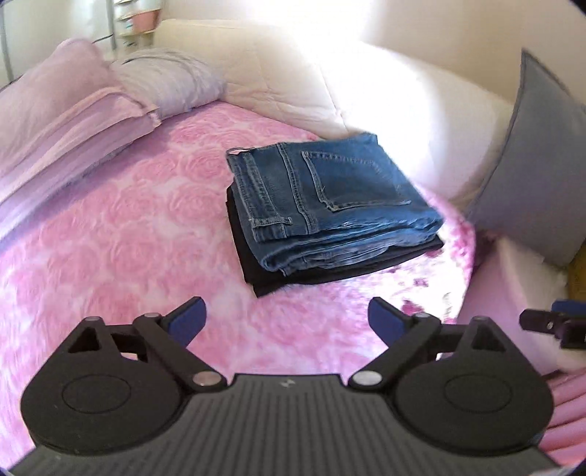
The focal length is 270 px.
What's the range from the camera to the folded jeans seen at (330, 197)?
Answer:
about 40.4cm
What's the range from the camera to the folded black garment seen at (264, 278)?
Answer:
about 41.4cm
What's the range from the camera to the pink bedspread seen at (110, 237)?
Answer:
about 46.4cm
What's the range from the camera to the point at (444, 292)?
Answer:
about 44.2cm
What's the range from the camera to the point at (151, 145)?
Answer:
about 67.1cm
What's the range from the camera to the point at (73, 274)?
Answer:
about 40.1cm
